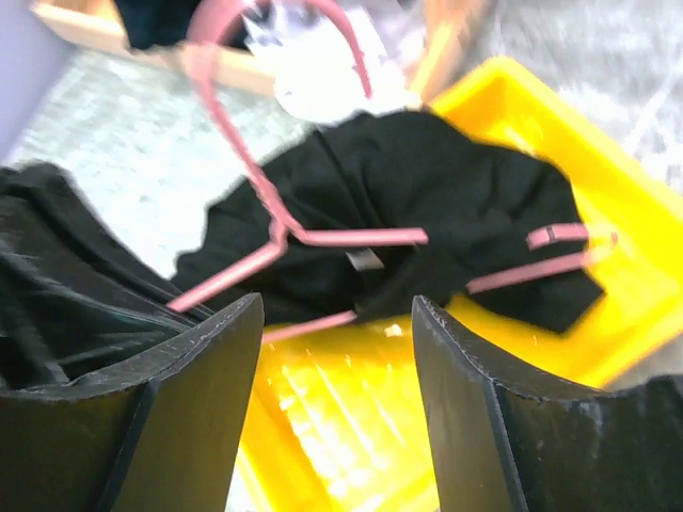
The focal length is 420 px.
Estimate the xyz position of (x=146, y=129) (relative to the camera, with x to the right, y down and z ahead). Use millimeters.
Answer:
(-253, -155, 519)

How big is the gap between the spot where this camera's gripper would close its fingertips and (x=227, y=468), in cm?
6.1

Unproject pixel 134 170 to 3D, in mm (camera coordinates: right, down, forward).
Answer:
(-259, -101, 503)

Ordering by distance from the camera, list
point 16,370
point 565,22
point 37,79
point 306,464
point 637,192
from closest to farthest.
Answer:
point 16,370 → point 637,192 → point 306,464 → point 565,22 → point 37,79

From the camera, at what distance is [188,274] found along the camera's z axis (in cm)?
35.9

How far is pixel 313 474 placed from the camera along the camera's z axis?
0.349 metres

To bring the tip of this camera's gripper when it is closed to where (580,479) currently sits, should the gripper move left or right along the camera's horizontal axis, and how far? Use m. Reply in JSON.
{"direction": "right", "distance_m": 0.031}

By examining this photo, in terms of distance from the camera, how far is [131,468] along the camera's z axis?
64mm

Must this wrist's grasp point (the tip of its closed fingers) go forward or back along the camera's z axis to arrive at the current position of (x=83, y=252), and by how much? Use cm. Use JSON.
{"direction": "forward", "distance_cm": 3.9}

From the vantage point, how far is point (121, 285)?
19.3 centimetres

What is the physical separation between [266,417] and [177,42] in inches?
16.26

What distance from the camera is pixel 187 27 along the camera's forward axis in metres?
0.464

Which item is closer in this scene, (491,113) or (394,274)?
(394,274)

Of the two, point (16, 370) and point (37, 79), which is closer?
point (16, 370)

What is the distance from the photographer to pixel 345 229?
0.349m

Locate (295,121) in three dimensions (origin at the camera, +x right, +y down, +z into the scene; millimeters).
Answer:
(-61, -148, 467)

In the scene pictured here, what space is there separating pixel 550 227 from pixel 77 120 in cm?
59.3

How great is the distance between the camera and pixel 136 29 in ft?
1.496

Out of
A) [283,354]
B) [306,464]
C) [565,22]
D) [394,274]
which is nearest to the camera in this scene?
[394,274]

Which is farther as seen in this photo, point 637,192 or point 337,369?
point 337,369

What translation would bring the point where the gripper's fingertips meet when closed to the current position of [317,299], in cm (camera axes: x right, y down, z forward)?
(-1.9, 1.6, 16.7)

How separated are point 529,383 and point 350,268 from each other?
22.6cm

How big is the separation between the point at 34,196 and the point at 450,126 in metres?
0.294

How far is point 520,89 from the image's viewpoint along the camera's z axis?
1.152 feet

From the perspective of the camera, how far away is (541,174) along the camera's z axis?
35.2 centimetres

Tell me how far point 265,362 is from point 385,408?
118 millimetres

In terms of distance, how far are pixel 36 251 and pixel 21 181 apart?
32mm
